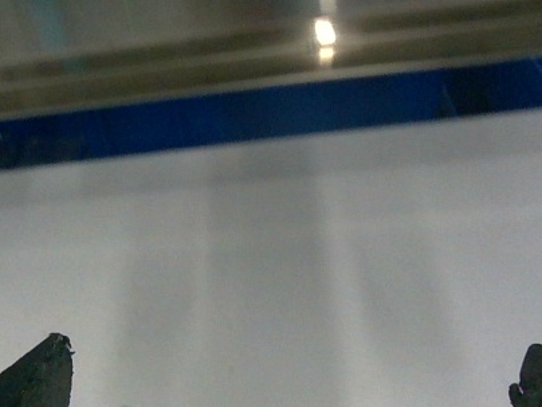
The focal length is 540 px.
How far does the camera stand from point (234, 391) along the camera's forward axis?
26.3 centimetres

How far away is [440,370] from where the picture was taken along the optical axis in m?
0.261

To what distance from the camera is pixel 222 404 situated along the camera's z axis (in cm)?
25.9

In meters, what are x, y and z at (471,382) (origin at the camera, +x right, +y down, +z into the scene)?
(0.095, 0.085, 0.256)

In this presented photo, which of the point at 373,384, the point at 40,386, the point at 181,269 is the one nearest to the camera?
the point at 40,386

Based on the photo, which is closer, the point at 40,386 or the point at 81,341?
the point at 40,386

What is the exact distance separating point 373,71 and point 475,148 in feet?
0.373

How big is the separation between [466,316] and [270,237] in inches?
4.58

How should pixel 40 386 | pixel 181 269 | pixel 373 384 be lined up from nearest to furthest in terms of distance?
pixel 40 386 → pixel 373 384 → pixel 181 269

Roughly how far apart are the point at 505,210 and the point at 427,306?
81 millimetres

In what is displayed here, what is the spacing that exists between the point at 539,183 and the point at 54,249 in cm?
30.1

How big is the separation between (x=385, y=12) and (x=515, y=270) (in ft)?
0.495

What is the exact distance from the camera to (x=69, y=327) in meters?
0.298

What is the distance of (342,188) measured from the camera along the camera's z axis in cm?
34.1

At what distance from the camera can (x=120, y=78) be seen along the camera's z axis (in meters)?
0.289

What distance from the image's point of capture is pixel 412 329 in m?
0.276

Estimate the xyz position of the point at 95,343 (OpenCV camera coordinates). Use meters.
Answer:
(-0.097, 0.078, 0.290)

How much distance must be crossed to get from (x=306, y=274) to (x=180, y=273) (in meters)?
0.074

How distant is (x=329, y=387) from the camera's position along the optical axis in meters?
0.260

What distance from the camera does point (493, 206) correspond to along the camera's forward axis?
32.1cm

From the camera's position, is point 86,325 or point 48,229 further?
point 48,229

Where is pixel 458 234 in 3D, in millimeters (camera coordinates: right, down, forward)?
(106, 18, 311)

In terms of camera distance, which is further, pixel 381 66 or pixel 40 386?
pixel 381 66
